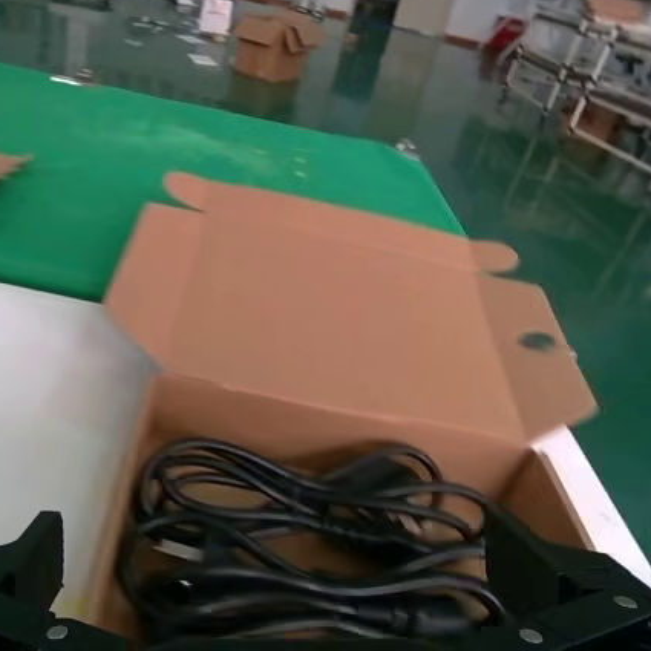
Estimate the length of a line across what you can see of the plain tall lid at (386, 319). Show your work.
Physical size ~ 31.6 cm
Opposite edges: (122, 262), (575, 360)
Size in the image = sqrt((575 - 122)**2 + (360 - 262)**2) = 463 px
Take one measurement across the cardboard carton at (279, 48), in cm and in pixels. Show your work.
Physical size ~ 38.4 cm
Opposite edges: (279, 14), (279, 81)
Size in the image = 81 - 14 = 67 px
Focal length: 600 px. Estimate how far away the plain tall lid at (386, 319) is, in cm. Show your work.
Distance = focal length * physical size / size in the image = 600 * 31.6 / 463 = 41.0 cm
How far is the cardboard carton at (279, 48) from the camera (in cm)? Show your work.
Distance = focal length * physical size / size in the image = 600 * 38.4 / 67 = 343.9 cm
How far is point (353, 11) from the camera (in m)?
5.804
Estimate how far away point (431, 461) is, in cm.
34.9
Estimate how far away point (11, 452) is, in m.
0.347
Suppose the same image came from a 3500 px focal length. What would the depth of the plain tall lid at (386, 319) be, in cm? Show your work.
Distance = focal length * physical size / size in the image = 3500 * 31.6 / 463 = 238.9 cm
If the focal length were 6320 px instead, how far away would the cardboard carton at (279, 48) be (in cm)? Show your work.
Distance = focal length * physical size / size in the image = 6320 * 38.4 / 67 = 3622.2 cm
